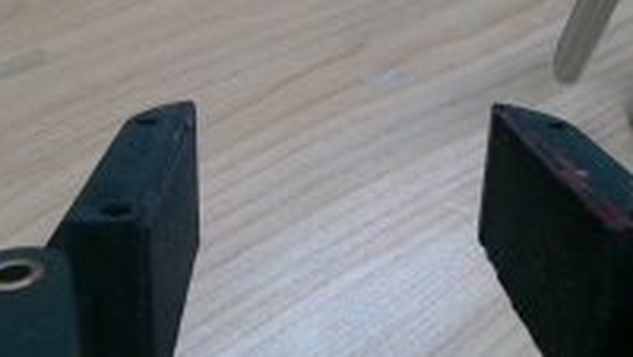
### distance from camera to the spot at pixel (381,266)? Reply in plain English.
Around 17.8 centimetres.

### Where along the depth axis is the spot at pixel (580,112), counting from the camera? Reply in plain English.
Its depth is about 23.4 centimetres.

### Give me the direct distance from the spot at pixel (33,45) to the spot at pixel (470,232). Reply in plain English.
It's about 15.9 centimetres.

